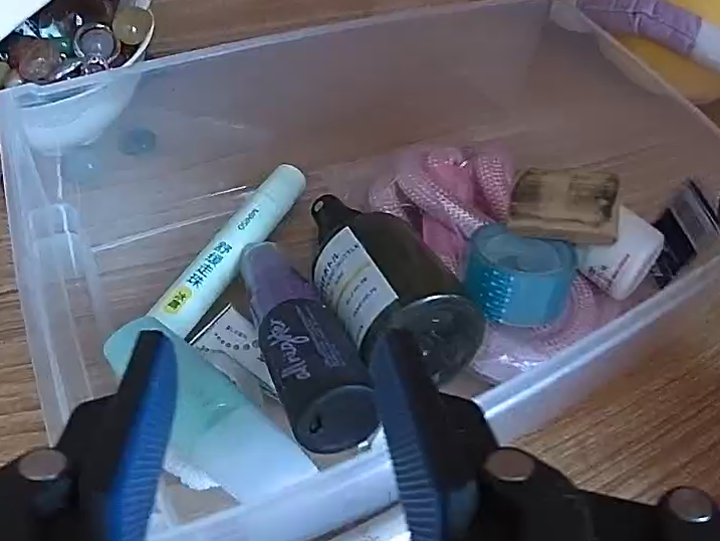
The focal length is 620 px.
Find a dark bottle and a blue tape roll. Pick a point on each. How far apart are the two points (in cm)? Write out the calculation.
Dark bottle: pixel (376, 271), depth ~ 18.3 cm
Blue tape roll: pixel (520, 280), depth ~ 18.3 cm
Gap across the image ~ 4.7 cm
Depth gap = 18.3 - 18.3 = 0.0 cm
Straight-line distance = sqrt(gap across the image**2 + depth gap**2) = sqrt(4.7**2 + 0.0**2) = 4.7 cm
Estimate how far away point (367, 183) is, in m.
0.280
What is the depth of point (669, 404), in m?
0.200
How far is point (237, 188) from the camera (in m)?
0.273
